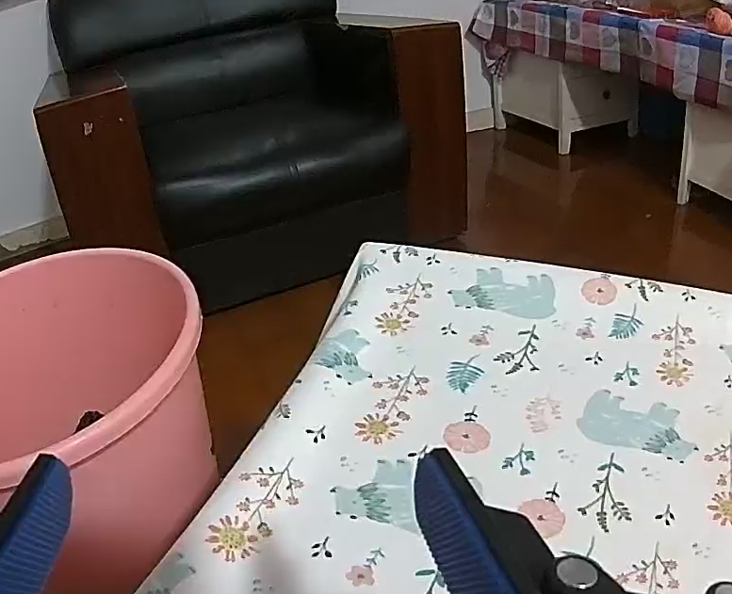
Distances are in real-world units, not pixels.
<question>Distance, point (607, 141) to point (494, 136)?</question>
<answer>Approx. 45.3 cm</answer>
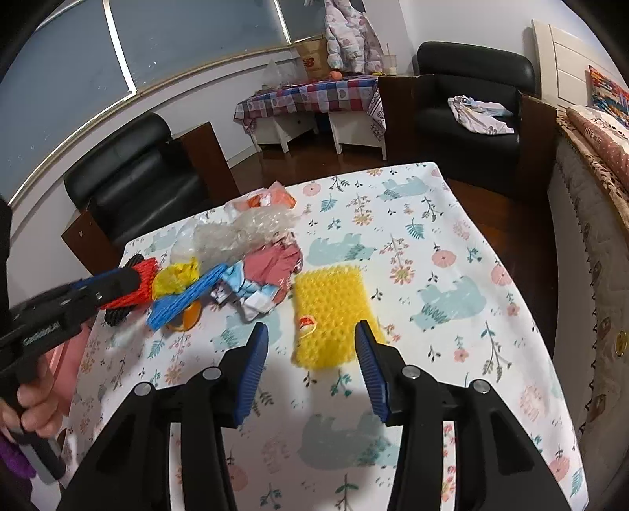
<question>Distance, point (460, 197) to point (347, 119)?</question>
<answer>Approx. 83.9 cm</answer>
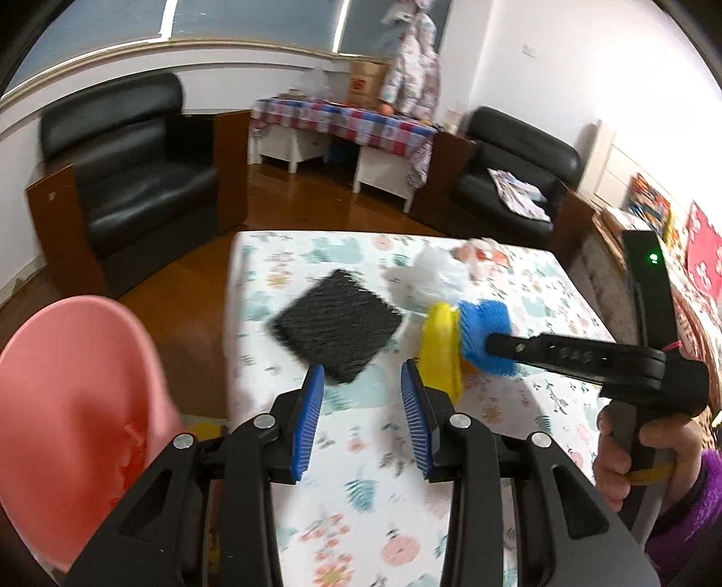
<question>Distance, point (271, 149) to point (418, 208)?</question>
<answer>Approx. 117.5 cm</answer>
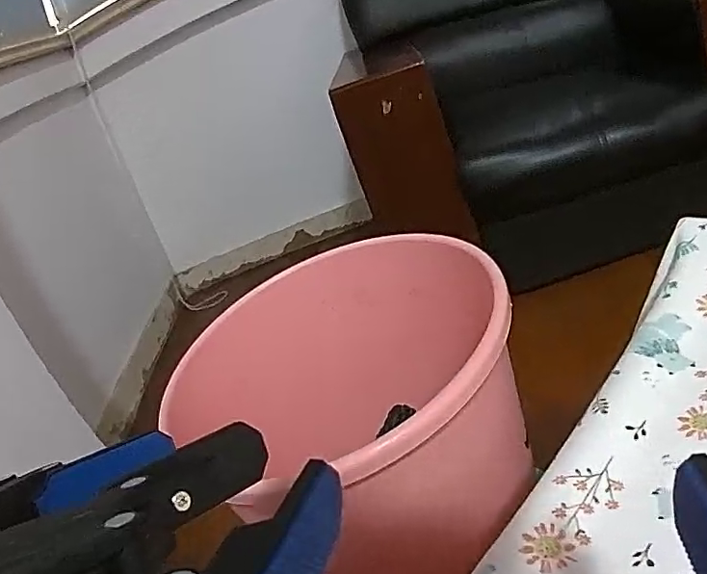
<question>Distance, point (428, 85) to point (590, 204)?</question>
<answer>Approx. 40.0 cm</answer>
